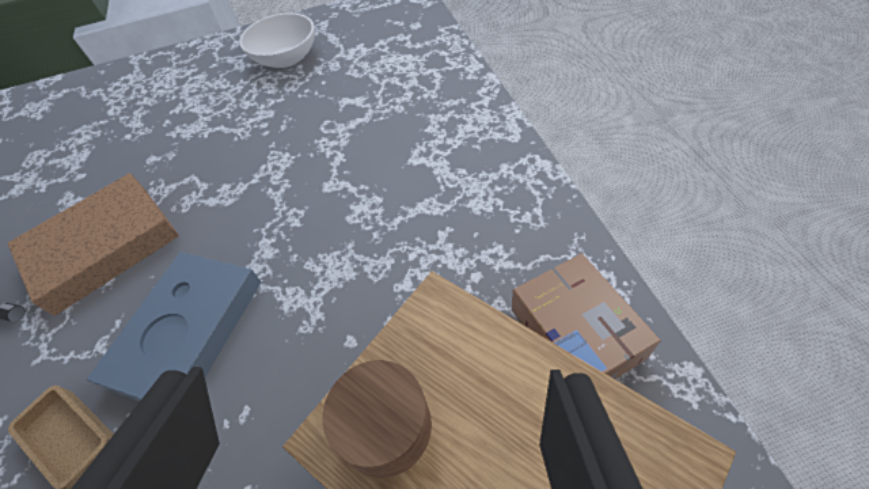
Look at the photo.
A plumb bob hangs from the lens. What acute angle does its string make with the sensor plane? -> Roughly 54°
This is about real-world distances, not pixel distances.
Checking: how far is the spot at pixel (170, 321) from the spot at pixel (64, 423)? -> Roughly 9.6cm
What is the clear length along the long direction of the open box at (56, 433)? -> Roughly 6.7cm
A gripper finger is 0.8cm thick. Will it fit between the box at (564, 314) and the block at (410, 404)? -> Nope
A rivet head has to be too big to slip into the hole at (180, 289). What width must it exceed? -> Roughly 1.4cm
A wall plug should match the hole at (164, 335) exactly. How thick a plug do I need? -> Roughly 3.6cm
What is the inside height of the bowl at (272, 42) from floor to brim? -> Roughly 3.1cm
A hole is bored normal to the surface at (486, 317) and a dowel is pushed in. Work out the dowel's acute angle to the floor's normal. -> Roughly 0°
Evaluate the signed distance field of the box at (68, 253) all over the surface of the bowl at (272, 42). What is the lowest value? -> Roughly 19.3cm
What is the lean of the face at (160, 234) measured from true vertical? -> Roughly 0°
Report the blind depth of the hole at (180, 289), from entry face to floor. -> Roughly 0.5cm
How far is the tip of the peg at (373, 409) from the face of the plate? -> Roughly 2.9cm
